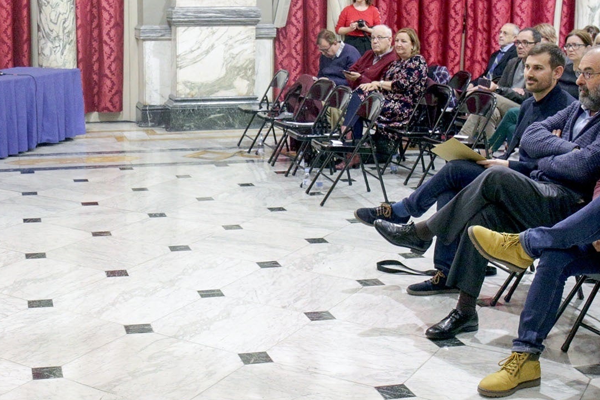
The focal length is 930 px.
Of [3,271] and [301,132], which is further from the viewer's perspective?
[301,132]

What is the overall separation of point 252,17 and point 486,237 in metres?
5.63

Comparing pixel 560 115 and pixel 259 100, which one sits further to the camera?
pixel 259 100

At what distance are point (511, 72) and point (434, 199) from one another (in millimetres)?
3463

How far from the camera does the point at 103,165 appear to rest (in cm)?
721

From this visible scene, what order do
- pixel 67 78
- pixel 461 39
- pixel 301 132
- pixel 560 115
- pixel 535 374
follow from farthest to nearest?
pixel 461 39
pixel 67 78
pixel 301 132
pixel 560 115
pixel 535 374

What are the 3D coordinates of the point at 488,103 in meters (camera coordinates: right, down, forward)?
(1.08, -0.56, 5.60)

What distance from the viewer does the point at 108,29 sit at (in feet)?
29.9

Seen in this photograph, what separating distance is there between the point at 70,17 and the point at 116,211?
366 centimetres

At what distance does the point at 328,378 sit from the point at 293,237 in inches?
73.1

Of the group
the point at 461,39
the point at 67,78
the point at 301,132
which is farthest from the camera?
the point at 461,39

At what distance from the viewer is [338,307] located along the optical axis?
4.12 meters

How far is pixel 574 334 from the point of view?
3.69 meters

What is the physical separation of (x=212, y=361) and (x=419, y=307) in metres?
1.09

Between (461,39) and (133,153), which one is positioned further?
(461,39)

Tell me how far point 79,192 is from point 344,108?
194 cm

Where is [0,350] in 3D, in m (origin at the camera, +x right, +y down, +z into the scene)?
(-1.14, 0.58, 3.48)

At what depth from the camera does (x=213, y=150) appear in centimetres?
786

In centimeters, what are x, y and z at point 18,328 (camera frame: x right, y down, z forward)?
(-114, 53, 371)

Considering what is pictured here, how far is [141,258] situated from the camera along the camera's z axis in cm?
474

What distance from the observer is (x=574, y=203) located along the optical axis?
12.7ft

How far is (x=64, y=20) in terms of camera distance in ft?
28.4

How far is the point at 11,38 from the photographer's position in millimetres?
8863
